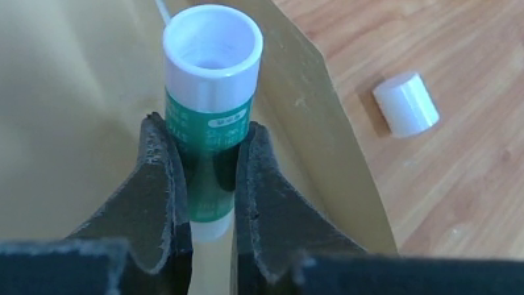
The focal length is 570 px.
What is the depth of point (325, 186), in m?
0.20
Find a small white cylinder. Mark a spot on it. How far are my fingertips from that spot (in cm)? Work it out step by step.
Where the fingertips would meet: at (215, 135), depth ≈ 14.9 cm
Small white cylinder: at (212, 36), depth ≈ 11.3 cm
Forward = object depth - fingertip depth = 11.3 - 14.9 = -3.6 cm
Right of the fingertips ≈ 0.0 cm
Down from the fingertips ≈ -2.4 cm
Total distance = √(forward² + right² + down²) = √((-3.6)² + 0.0² + (-2.4)²) = 4.3 cm
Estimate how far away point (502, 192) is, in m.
0.28
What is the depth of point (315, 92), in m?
0.21
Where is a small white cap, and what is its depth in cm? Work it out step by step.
Position in the image: (402, 96)
Edge pixels: (393, 78), (419, 132)
Apparent size = √((419 - 393)² + (132 - 78)²) = 60 px
Physical size ≈ 2.3 cm
Distance = focal length × physical size / apparent size = 570 × 2.3 / 60 = 21.9 cm
